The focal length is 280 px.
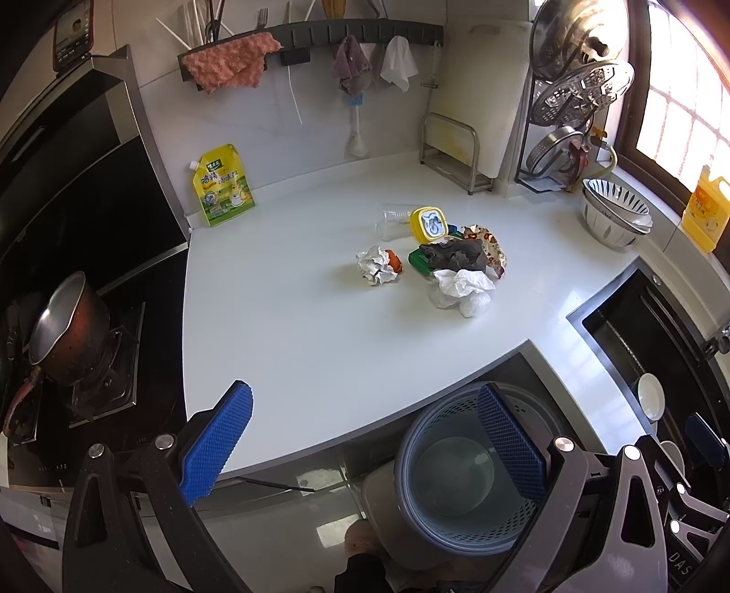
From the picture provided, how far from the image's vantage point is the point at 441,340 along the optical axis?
36.3cm

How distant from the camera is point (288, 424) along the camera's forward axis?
300 mm

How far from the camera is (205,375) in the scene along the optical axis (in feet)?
1.124

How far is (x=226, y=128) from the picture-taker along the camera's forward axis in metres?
0.474

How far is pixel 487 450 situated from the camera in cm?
52.8

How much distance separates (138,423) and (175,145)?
1.844ft

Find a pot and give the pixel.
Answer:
(68, 329)

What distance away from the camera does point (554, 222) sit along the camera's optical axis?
537mm

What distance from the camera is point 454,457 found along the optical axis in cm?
52.9

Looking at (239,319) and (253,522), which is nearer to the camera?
(239,319)

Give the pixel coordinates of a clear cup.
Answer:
(392, 221)

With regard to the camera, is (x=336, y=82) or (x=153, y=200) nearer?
(x=153, y=200)

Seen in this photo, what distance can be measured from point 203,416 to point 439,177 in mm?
744

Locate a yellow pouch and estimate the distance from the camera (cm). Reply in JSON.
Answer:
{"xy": [222, 185], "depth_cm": 54.9}

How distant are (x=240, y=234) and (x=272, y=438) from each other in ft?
1.440

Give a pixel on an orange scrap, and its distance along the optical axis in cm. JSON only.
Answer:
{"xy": [393, 260], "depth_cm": 43.6}

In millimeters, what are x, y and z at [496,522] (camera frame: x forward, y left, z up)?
(338, -229, -379)

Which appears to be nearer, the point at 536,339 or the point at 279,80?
the point at 536,339

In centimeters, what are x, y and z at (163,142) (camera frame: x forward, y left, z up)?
(41.8, 44.6, 36.0)

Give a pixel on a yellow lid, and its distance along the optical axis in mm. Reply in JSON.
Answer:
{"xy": [429, 224], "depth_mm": 465}

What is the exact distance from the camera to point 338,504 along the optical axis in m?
0.850

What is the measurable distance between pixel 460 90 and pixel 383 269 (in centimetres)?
49.9

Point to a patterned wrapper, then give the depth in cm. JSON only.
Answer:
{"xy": [491, 243], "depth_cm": 42.2}
